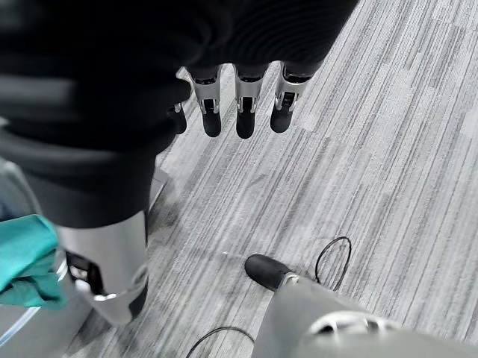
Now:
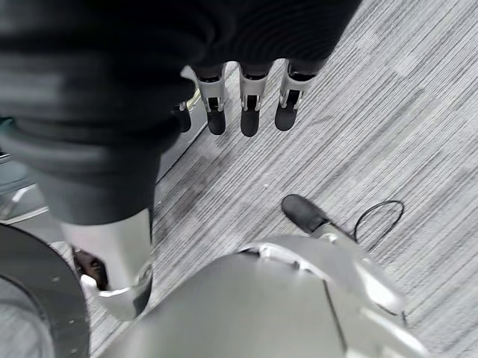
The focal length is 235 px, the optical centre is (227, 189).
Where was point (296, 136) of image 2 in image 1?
[240, 198]
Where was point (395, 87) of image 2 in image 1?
[307, 141]
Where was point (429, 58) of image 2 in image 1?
[325, 113]
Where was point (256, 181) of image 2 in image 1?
[215, 251]
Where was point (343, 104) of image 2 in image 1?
[271, 162]
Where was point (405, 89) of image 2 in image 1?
[316, 141]
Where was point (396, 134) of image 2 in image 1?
[321, 178]
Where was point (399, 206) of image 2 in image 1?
[347, 241]
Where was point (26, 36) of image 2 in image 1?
on the gripper
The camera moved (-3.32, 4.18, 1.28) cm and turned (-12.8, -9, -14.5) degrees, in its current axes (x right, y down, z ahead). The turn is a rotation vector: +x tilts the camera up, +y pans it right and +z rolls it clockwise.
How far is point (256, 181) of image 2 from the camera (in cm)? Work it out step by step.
Match in image 1: (215, 251)
Lens distortion: small
With the camera's turn undone = (215, 251) rotated by (12.8, 9, 14.5) degrees = (243, 197)
Shift in y = 197 - 181 = 16 px
Pixels from centre = 197 - 189 = 8 px
Depth = (focal length * move down - pixels from centre * move ahead) / shift = (235 * 4.18 - 8 * 1.28) / 16 = (982.3 - 10.24) / 16 = 972.06 / 16 = 60.8 cm
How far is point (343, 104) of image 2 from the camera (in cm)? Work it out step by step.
Match in image 1: (271, 162)
Lens distortion: small
With the camera's turn undone = (271, 162) rotated by (12.8, 9, 14.5) degrees = (327, 123)
Shift in y = 123 - 104 = 19 px
Pixels from centre = 123 - 189 = -66 px
Depth = (focal length * move down - pixels from centre * move ahead) / shift = (235 * 4.18 - (-66) * 1.28) / 19 = (982.3 - (-84.48)) / 19 = 1066.78 / 19 = 56.1 cm
